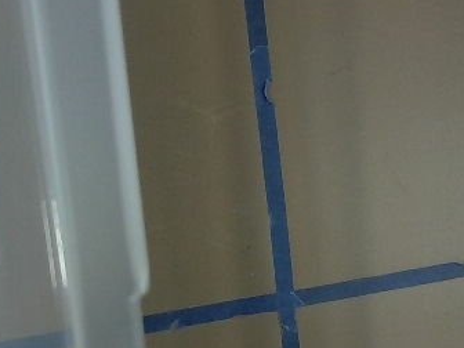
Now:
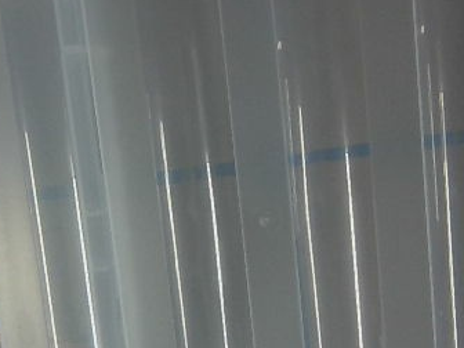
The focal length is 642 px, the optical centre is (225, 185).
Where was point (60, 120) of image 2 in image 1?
out of view
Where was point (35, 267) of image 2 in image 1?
out of view
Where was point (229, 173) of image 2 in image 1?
out of view
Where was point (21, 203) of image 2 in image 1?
out of view
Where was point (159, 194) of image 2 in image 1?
out of view
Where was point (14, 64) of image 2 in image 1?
out of view
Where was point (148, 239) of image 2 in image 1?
out of view
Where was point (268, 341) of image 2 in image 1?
out of view
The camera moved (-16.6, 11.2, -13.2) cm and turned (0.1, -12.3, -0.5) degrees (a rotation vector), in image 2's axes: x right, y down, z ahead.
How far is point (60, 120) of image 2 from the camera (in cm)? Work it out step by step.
In image 1: out of view, so can't triangulate
Estimated depth: about 47.3 cm
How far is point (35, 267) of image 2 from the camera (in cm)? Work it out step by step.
In image 1: out of view, so can't triangulate
Estimated depth: about 48.9 cm
